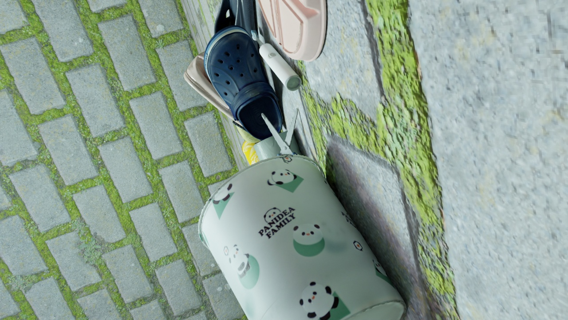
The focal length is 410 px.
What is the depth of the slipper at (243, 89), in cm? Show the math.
Opposite edges: (218, 31), (266, 138)
Actual span across the view ~ 22.4 cm
Span in pixels = sqrt((266 - 218)**2 + (138 - 31)**2) = 117 px
Distance = focal length * actual span / span in pixels = 410 * 22.4 / 117 = 78.5 cm
